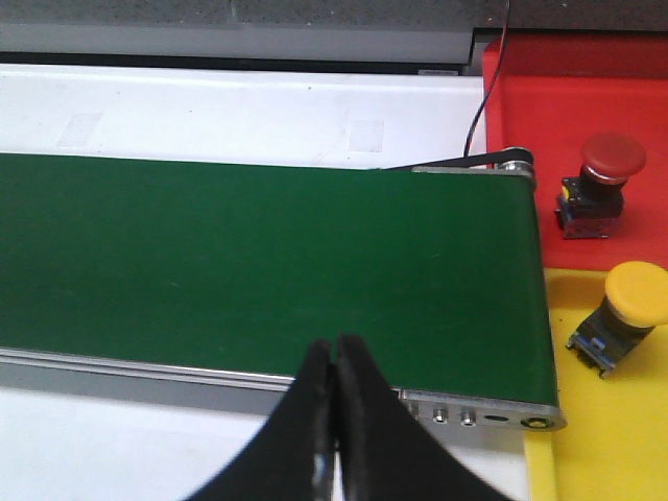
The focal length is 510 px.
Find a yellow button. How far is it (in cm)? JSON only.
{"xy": [637, 284], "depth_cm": 27.4}
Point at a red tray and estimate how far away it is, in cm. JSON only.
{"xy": [567, 88], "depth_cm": 47.9}
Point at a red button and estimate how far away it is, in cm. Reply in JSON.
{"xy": [611, 153], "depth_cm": 32.9}
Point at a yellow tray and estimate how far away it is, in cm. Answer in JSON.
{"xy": [609, 454], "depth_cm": 29.7}
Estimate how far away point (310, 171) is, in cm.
35.2
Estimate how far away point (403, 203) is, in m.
0.329
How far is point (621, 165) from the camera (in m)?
0.323
